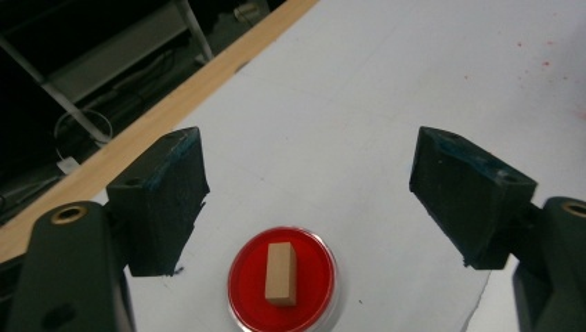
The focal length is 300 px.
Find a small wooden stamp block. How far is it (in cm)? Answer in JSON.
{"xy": [281, 273], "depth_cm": 18.7}
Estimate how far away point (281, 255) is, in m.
0.194
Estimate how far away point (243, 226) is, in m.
0.258
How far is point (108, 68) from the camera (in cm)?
147.0
